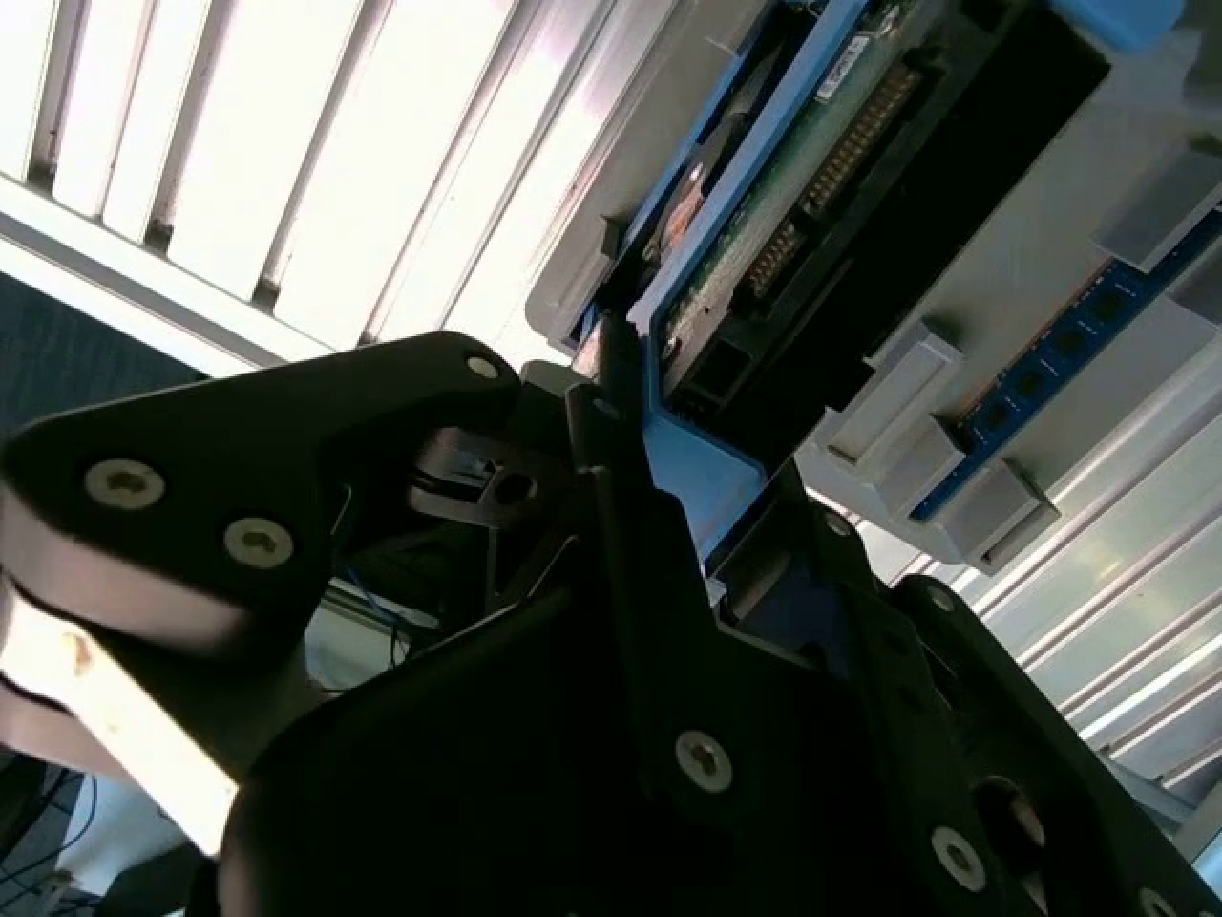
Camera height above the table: 255 millimeters
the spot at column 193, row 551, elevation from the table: 207 millimeters
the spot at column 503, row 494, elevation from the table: 165 millimeters
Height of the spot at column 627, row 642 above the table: 203 millimeters
